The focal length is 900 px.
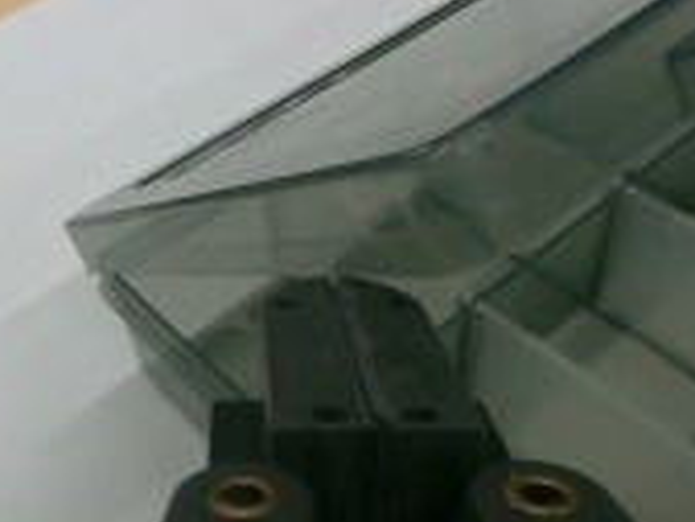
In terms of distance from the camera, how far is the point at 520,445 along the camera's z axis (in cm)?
19.0

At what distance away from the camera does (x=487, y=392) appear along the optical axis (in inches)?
7.38

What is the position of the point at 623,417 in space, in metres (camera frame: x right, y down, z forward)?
(0.048, 0.028, 0.161)

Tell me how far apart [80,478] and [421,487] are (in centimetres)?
14.2

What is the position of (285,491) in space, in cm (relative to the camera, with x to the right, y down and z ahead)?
(-0.5, 1.8, 7.0)

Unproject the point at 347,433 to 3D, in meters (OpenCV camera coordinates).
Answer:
(0.000, 0.015, 0.078)

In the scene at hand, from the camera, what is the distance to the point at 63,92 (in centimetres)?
30.2

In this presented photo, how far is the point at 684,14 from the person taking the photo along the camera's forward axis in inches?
4.33

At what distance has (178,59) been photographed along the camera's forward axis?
1.029 ft

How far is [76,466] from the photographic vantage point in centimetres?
20.1

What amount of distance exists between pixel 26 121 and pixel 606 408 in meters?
0.21

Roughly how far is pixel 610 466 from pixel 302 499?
11.5cm

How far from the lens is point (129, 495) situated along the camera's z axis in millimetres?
195

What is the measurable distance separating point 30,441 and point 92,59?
16.0cm

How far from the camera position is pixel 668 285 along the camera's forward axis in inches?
8.03

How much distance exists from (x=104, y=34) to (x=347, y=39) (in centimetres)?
9.0

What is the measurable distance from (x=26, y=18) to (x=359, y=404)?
0.30 meters

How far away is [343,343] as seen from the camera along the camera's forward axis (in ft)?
0.31

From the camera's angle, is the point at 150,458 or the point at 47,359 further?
the point at 47,359
